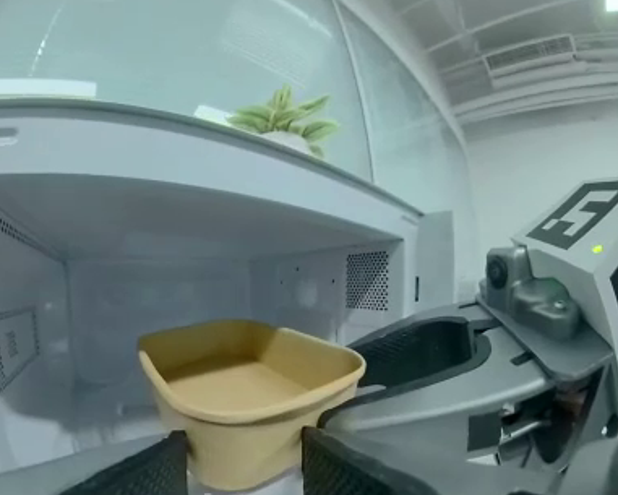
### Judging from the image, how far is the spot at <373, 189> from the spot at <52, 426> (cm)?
~32.6 centimetres

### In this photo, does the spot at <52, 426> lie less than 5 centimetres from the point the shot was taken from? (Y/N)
N

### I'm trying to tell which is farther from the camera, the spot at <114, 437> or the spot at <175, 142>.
The more distant is the spot at <114, 437>.

